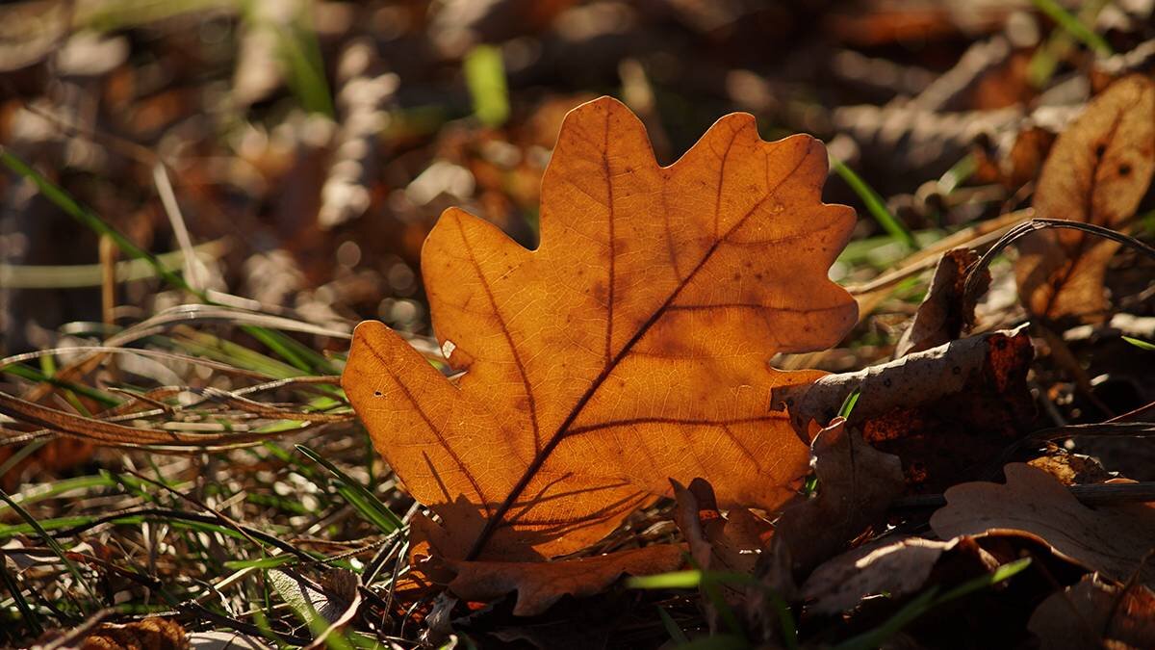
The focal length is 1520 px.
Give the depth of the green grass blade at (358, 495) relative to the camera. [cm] I'd say 29.5 centimeters.
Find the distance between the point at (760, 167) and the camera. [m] That's 0.266 meters.
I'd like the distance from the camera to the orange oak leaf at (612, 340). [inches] It's roughly 10.7 inches from the lens.
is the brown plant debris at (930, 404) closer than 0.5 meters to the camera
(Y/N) Y
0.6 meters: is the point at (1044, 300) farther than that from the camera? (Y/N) N
